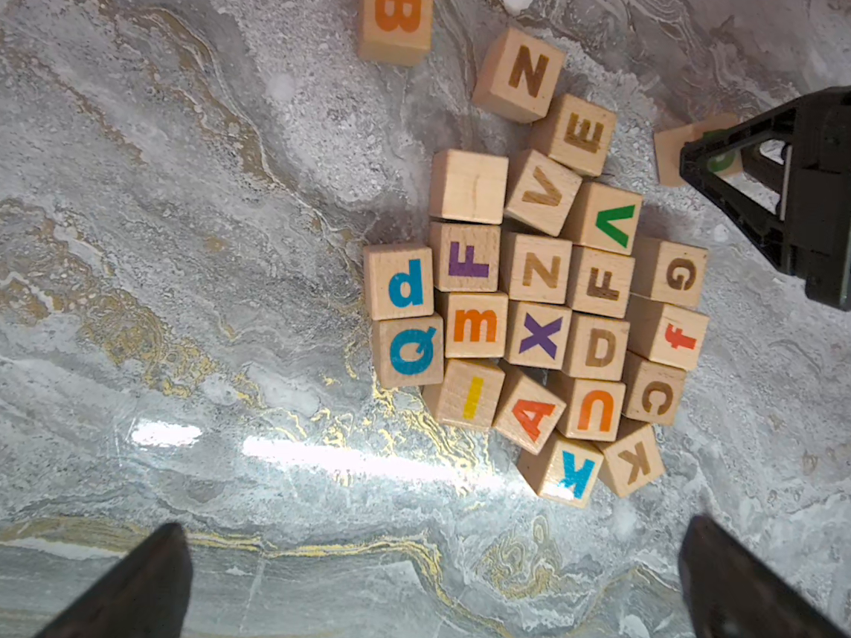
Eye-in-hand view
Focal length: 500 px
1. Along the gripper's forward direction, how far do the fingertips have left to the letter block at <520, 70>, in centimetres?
Roughly 17.8 cm ahead of the tips.
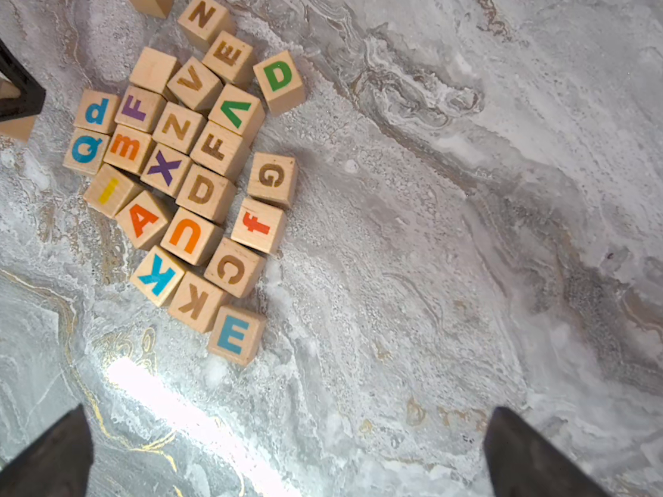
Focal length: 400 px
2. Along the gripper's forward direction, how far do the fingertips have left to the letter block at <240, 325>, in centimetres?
Roughly 14.1 cm ahead of the tips.
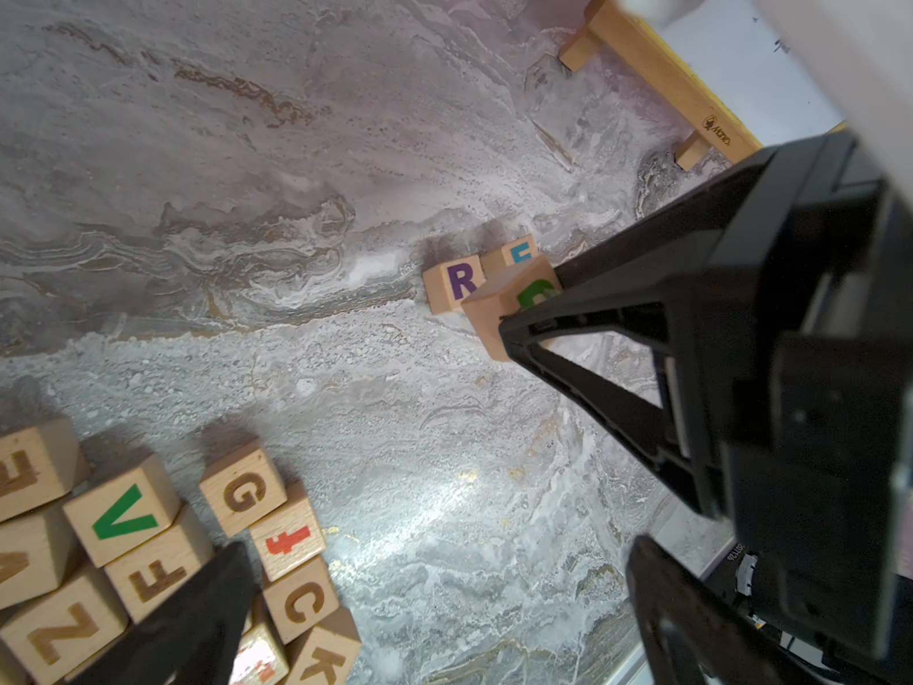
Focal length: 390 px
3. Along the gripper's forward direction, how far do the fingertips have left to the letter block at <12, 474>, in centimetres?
Roughly 5.2 cm ahead of the tips.
